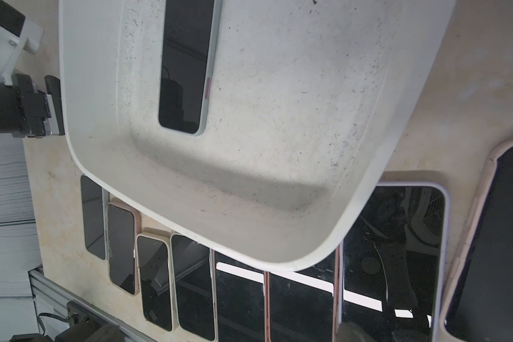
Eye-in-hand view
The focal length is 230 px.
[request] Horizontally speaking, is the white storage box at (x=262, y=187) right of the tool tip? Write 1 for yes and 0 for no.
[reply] 1
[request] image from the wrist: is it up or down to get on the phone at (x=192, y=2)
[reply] Up.
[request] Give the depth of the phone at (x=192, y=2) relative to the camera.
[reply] 24.9 centimetres.
